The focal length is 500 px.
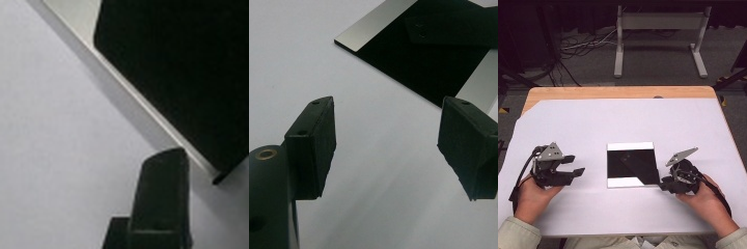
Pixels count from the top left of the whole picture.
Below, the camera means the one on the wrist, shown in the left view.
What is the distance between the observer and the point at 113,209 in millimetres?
122

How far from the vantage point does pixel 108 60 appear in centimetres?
13.4

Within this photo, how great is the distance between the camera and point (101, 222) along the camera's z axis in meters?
0.121

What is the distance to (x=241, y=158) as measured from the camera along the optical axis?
0.115 m

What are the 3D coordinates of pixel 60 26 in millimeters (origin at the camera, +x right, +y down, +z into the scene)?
(-17, -27, 142)

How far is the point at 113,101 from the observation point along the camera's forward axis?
13.1cm

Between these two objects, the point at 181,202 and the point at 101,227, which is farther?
the point at 101,227

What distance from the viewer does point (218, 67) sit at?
122 millimetres

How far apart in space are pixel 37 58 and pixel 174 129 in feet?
0.144

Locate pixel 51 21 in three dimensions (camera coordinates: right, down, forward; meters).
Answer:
(-0.020, -0.028, 0.143)

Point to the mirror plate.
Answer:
(243, 5)

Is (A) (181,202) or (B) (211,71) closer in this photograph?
(A) (181,202)

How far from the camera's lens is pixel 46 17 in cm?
14.4

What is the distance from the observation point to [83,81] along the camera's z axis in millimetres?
135

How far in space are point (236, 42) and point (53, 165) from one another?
5.6 centimetres

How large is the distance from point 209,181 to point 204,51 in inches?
1.29

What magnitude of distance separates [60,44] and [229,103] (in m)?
0.050
